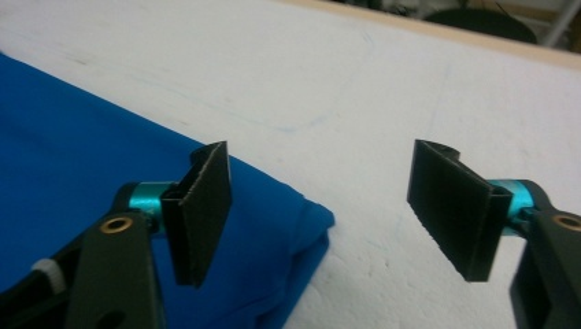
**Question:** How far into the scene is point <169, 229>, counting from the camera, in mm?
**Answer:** 75 mm

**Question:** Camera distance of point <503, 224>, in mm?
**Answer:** 75 mm

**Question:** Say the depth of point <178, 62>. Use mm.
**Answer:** 270 mm

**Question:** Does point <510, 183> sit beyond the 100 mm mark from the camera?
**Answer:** no

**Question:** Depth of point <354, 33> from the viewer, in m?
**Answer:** 0.303 m

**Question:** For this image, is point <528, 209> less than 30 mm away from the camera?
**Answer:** no

